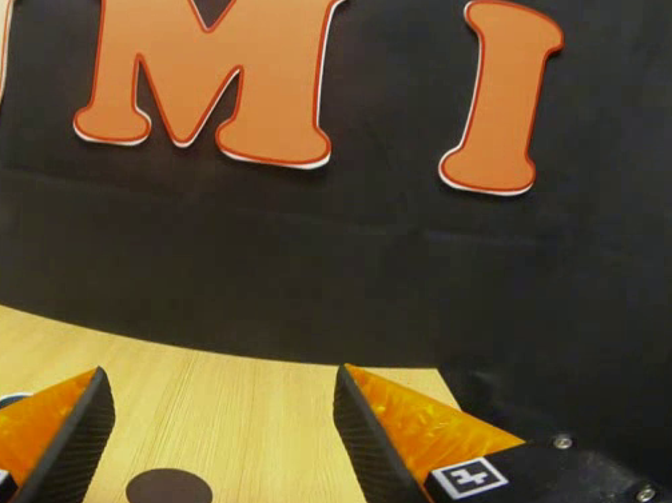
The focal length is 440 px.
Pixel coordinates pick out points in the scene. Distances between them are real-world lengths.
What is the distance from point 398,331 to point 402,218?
8.17 inches

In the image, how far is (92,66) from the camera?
0.448 meters

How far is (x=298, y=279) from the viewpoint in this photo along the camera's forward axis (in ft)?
1.988

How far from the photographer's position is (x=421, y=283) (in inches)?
24.84

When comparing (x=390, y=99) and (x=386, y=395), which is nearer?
(x=386, y=395)

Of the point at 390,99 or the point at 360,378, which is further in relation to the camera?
the point at 390,99

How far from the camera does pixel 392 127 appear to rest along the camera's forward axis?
1.744 ft

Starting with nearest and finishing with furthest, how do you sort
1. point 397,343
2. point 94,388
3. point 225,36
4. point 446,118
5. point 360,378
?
point 94,388
point 360,378
point 225,36
point 446,118
point 397,343

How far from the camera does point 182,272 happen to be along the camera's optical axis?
585mm

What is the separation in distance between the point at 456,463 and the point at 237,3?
0.556 meters

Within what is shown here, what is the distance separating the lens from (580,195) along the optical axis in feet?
1.986

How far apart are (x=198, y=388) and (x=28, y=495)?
523mm

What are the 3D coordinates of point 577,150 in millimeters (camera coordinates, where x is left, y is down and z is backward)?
(-389, -154, -576)

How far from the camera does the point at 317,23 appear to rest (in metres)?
0.464

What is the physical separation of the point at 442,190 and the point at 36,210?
596mm

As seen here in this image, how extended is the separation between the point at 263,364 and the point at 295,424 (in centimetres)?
15.6

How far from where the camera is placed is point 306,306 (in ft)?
2.053

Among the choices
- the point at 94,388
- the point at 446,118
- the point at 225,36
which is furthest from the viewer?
the point at 446,118

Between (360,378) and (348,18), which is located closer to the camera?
(360,378)

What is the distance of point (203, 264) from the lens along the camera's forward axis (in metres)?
0.582

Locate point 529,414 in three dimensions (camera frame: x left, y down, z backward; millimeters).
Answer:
(-426, 388, -772)

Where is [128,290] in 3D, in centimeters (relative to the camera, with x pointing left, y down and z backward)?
(30.7, 7.4, -58.9)

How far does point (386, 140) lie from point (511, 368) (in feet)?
1.710
